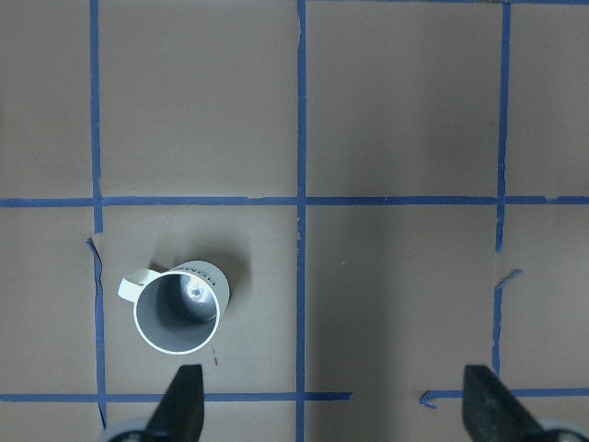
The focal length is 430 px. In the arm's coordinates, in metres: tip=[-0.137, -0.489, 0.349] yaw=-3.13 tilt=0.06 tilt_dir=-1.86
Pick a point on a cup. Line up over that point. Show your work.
Cup: at (180, 303)
Where the gripper would land: (302, 257)
Error right in the picture ≈ -0.147 m
Error up in the picture ≈ -0.054 m
Picture right, in the arm's axes = (cos(yaw), sin(yaw)) = (cos(-3.13), sin(-3.13)) = (-1.000, -0.012)
Picture up, in the arm's axes = (-sin(yaw), cos(yaw)) = (0.012, -1.000)
Move = error right * picture right + error up * picture up = -0.147 * (-1.000, -0.012) + (-0.054) * (0.012, -1.000) = (0.146, 0.056) m
New position = tip + move = (-0.137, -0.489) + (0.146, 0.056) = (0.009, -0.433) m
Distance to move = sqrt(0.146^2 + 0.056^2) = 0.156 m
Lined up before the move (within 0.02 m)? 0.156 >= 0.02, so no
